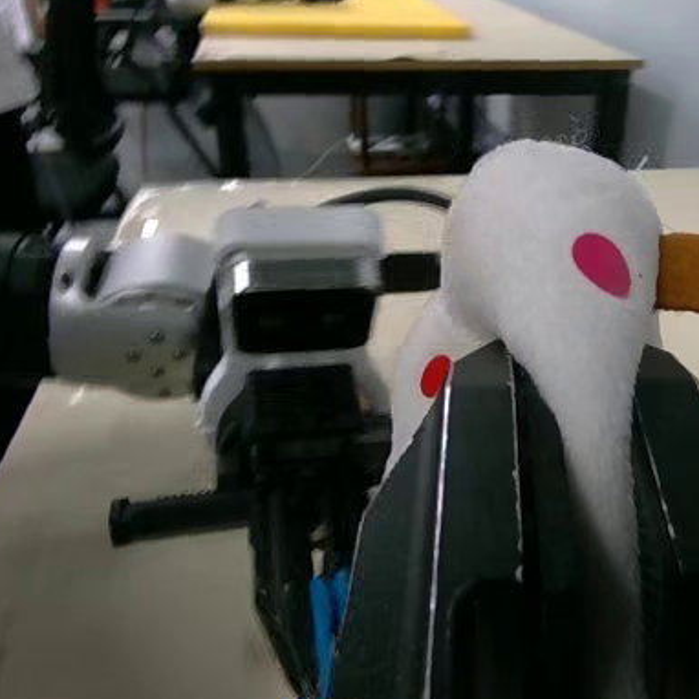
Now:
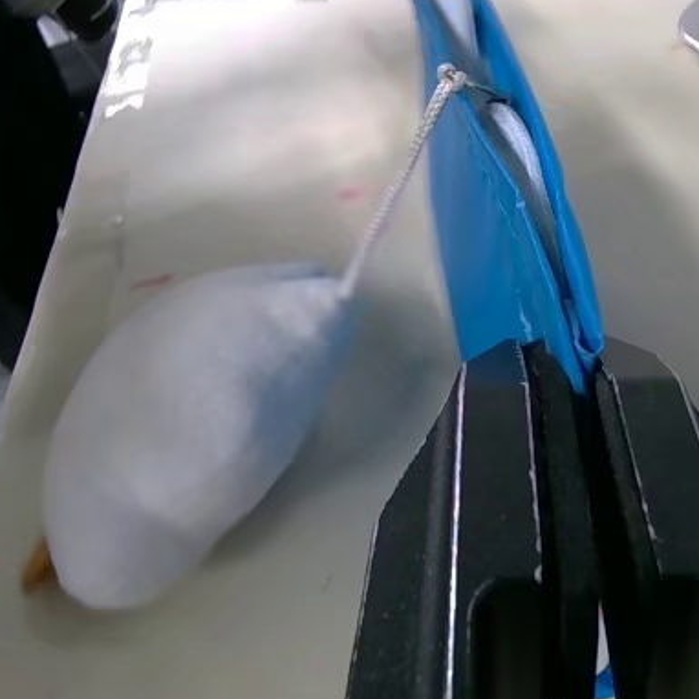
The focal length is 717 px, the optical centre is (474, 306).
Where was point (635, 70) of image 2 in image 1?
hidden
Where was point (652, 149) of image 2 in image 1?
hidden
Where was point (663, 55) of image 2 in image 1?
hidden
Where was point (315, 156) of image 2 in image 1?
hidden
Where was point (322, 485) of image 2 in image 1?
out of view
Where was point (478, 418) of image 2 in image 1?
on the gripper
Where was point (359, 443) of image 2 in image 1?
out of view
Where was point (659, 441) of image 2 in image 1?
on the gripper
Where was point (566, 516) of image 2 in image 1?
on the gripper
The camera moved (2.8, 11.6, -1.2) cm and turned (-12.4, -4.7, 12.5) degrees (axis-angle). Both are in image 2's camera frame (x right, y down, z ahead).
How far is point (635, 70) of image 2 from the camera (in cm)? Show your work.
Match in image 1: hidden, so can't triangulate
Depth ≈ 31.6 cm
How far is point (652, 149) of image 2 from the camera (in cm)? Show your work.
Match in image 1: hidden, so can't triangulate
Depth ≈ 26.7 cm
